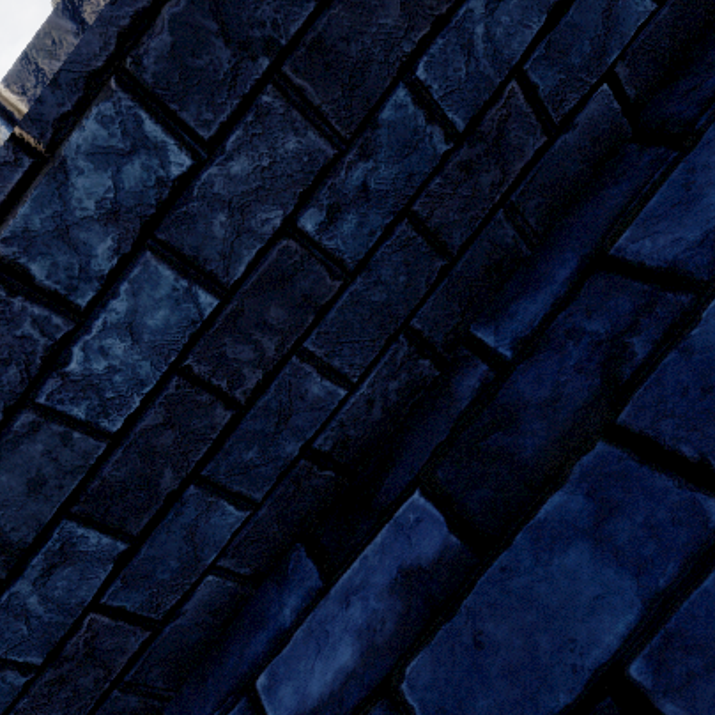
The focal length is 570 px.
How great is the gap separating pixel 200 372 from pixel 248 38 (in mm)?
617

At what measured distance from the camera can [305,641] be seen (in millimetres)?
1259

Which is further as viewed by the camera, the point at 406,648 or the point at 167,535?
the point at 167,535

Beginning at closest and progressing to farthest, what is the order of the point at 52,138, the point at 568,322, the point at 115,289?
the point at 52,138 < the point at 115,289 < the point at 568,322

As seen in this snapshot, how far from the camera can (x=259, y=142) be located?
1067 mm

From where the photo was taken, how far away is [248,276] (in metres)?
1.15

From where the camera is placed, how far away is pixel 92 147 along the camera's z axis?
0.96 m

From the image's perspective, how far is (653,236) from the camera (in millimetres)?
1179

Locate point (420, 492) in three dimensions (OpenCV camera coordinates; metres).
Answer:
(0.14, 0.31, 1.27)

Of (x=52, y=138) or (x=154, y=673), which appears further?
(x=154, y=673)

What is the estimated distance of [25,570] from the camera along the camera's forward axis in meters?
1.17

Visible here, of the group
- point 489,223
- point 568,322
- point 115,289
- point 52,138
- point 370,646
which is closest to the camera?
point 52,138

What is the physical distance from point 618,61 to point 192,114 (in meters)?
0.98

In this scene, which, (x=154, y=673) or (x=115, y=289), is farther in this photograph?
(x=154, y=673)

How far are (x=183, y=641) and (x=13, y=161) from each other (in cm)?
114

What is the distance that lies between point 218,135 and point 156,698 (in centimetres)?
137

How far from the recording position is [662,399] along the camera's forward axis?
3.23ft

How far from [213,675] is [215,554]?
1.08ft

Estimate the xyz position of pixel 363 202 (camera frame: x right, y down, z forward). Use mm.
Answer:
(14, -317, 1192)

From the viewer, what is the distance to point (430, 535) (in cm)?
118

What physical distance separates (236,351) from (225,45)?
552 mm

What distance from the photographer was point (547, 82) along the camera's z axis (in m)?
1.27

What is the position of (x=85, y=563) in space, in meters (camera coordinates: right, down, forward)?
(-0.59, 0.45, 1.22)
